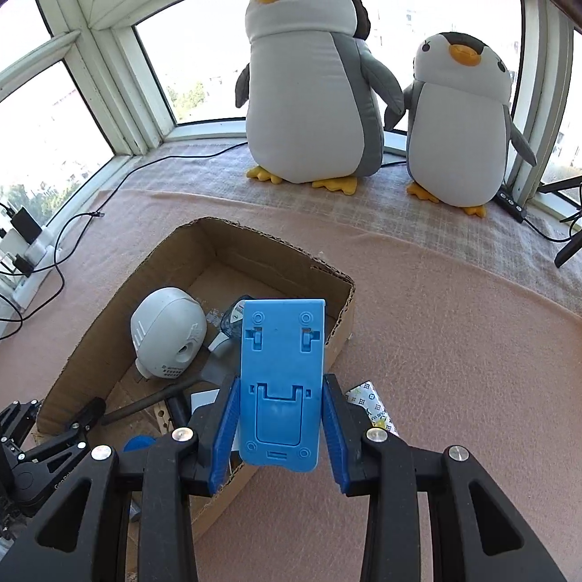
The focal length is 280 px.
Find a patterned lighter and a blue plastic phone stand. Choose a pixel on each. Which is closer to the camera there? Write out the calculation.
Patterned lighter: pixel (372, 403), depth ~ 18.0 cm
Blue plastic phone stand: pixel (281, 381), depth ~ 10.9 cm
Depths: 10.9 < 18.0
Answer: blue plastic phone stand
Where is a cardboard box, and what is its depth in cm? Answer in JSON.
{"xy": [269, 252], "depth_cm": 21.4}
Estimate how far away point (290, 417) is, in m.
0.11
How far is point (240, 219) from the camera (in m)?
0.31
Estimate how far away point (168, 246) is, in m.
0.23
